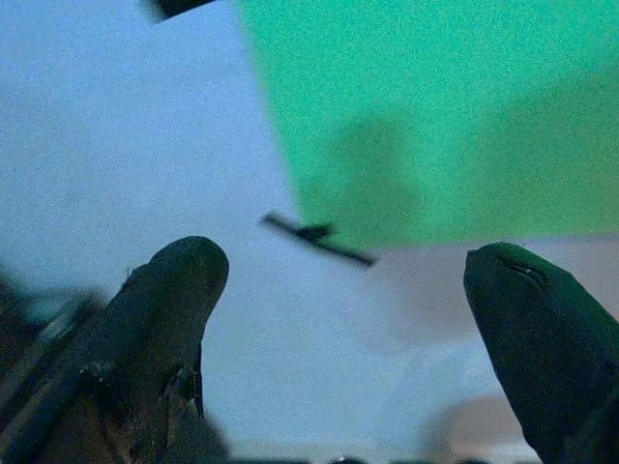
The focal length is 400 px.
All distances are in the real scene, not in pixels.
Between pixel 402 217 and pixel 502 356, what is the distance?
26.8cm

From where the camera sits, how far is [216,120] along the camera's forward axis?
31.6cm

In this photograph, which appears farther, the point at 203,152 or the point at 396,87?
the point at 203,152

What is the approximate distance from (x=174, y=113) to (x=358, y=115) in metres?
0.149

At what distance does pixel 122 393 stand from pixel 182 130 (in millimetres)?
301

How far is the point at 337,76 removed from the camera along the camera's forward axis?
277 mm

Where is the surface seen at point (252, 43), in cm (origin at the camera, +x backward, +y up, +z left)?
(-27.0, 12.9, 4.1)

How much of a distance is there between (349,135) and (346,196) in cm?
5.9

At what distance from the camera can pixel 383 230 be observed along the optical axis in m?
0.362

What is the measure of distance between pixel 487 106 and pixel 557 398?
0.807ft

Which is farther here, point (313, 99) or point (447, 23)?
point (313, 99)

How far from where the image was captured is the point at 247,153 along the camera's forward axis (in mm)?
332

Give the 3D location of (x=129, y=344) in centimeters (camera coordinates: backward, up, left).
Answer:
(-6.2, -1.8, 2.9)

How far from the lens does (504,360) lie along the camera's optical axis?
85 millimetres

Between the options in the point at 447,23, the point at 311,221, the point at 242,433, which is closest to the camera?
the point at 447,23

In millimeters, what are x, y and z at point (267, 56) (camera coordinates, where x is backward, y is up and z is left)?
(-275, 122, 32)

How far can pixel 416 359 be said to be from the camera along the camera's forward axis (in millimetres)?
497

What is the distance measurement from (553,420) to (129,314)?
76mm

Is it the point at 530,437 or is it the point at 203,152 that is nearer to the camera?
the point at 530,437

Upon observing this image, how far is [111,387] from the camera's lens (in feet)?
0.189

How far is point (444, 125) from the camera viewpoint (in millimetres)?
286

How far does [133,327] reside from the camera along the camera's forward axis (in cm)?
6.4

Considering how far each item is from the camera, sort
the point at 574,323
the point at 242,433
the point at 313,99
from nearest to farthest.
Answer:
the point at 574,323, the point at 313,99, the point at 242,433
